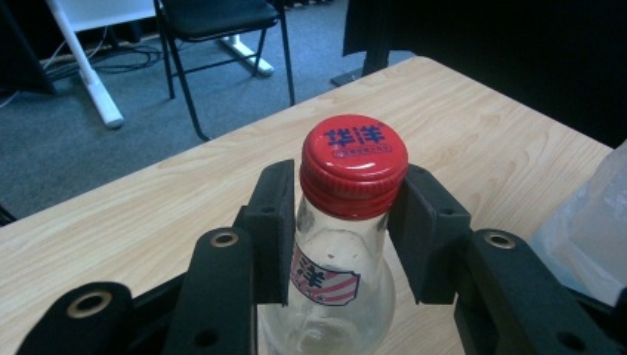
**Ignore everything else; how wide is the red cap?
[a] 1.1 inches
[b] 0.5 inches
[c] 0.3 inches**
a

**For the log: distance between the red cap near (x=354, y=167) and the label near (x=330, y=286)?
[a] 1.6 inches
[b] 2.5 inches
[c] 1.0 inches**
a

